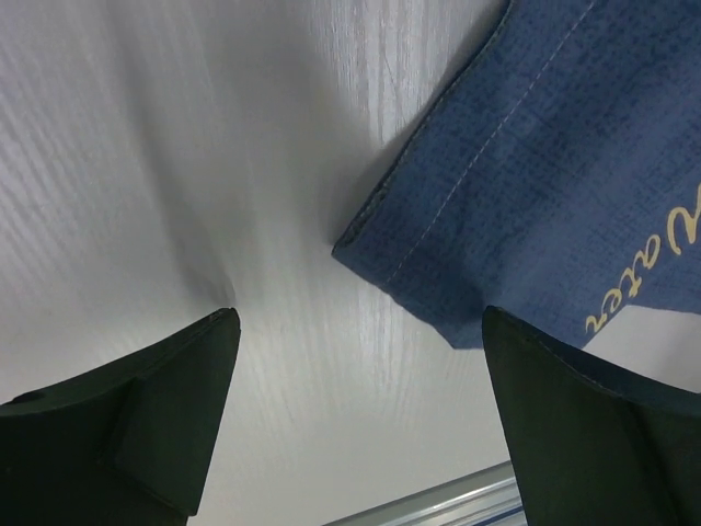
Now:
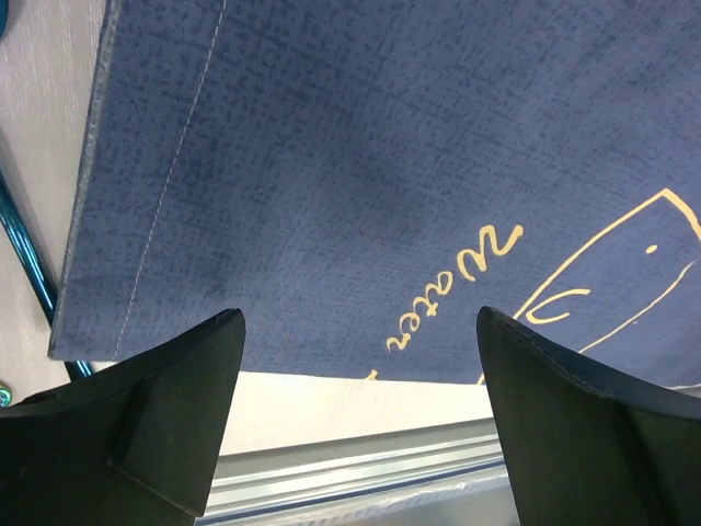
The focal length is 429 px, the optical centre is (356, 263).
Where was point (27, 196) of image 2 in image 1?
out of view
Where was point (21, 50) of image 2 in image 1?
out of view
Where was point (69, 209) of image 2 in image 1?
out of view
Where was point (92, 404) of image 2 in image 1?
on the gripper
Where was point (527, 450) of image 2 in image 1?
on the gripper
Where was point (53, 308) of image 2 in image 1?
out of view
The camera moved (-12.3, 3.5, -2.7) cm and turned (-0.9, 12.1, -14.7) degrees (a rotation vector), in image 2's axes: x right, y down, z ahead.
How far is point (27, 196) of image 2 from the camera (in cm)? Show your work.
Match in image 1: out of view, so can't triangulate
Estimated depth ≈ 12.0 cm
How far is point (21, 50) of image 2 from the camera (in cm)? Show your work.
Match in image 1: out of view, so can't triangulate
Estimated depth ≈ 9.7 cm
